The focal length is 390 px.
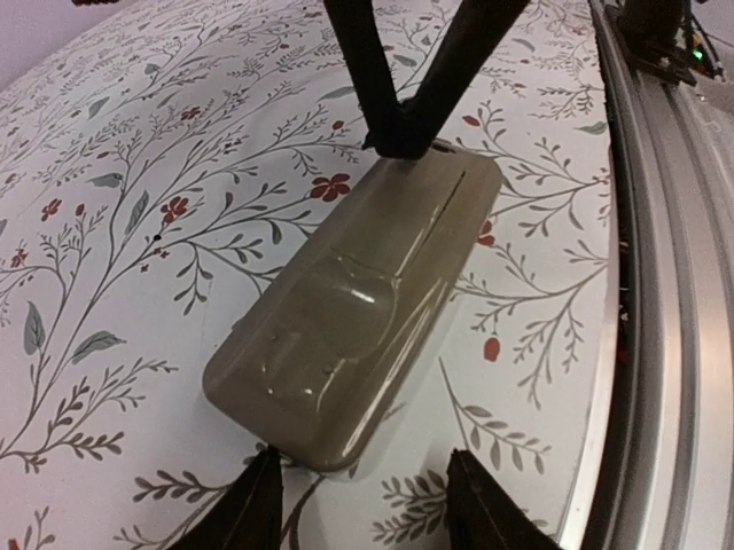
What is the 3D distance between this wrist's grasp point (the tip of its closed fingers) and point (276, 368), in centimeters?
3.5

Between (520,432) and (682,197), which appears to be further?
(682,197)

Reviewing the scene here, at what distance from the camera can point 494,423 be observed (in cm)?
10.6

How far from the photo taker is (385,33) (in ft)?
0.89

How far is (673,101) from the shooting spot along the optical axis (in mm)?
216

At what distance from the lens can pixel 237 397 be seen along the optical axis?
0.300 ft

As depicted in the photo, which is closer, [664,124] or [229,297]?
[229,297]

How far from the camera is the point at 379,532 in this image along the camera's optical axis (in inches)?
3.53

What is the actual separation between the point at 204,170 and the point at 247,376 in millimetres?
126

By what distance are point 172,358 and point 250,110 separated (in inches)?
5.97

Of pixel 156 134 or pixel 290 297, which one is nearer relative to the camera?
pixel 290 297

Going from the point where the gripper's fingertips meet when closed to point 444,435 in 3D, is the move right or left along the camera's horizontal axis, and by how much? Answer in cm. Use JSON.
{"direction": "right", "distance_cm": 2.3}

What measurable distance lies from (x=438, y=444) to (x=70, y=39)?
0.73 meters

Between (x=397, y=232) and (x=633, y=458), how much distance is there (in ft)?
0.36

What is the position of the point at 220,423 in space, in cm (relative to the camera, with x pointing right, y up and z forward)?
(-4.4, -4.7, 10.9)

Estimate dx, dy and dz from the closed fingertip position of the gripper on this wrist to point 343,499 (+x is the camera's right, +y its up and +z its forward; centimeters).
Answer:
(-0.6, -1.2, 0.2)

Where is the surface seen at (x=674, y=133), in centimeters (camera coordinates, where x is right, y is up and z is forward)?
(20.3, 8.9, 18.9)

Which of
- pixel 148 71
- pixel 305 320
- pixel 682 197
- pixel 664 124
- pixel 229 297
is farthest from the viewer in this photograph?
pixel 148 71

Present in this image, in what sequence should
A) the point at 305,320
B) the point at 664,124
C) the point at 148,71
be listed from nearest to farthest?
the point at 305,320
the point at 664,124
the point at 148,71

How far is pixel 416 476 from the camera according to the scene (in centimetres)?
9.9

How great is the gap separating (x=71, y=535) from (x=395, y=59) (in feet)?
1.00

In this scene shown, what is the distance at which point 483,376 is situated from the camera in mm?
115

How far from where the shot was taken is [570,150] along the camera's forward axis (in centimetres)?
17.7

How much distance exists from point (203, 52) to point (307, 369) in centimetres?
30.6

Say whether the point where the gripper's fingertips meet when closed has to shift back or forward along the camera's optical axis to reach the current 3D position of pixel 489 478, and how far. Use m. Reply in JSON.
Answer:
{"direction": "back", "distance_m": 0.019}

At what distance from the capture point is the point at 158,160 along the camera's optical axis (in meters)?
0.19

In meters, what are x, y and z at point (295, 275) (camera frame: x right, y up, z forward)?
(-0.020, -0.002, 0.111)
